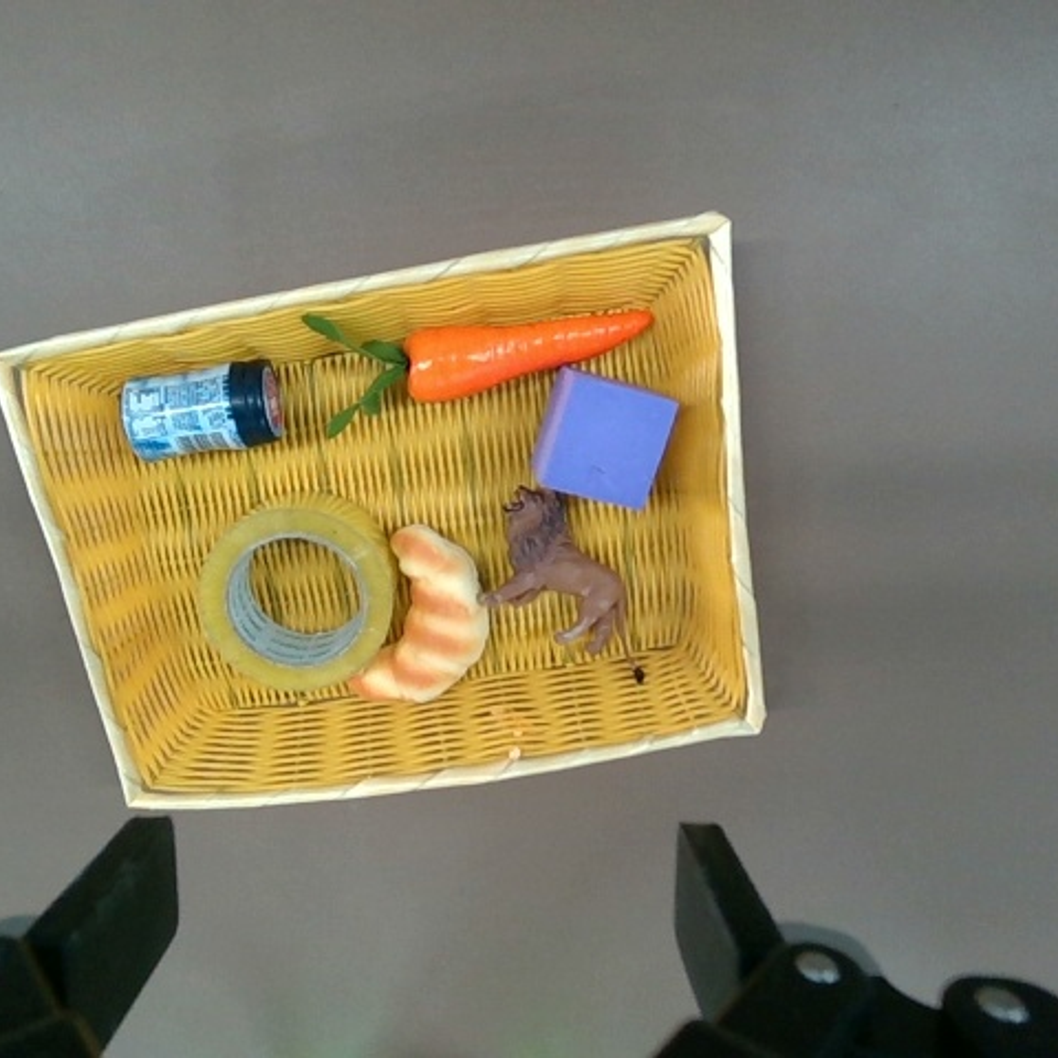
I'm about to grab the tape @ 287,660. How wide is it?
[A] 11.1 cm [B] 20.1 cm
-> [A] 11.1 cm
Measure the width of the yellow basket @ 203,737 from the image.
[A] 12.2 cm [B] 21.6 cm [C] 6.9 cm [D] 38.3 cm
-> [D] 38.3 cm
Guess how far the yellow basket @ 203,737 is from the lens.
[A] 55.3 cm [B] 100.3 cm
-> [A] 55.3 cm
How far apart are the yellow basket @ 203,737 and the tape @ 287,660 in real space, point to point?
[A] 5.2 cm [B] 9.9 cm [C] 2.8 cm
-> [B] 9.9 cm
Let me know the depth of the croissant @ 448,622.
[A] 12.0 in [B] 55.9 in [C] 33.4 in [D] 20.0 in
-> [D] 20.0 in
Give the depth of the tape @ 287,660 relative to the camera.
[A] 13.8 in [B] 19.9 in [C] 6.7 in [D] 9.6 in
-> [B] 19.9 in
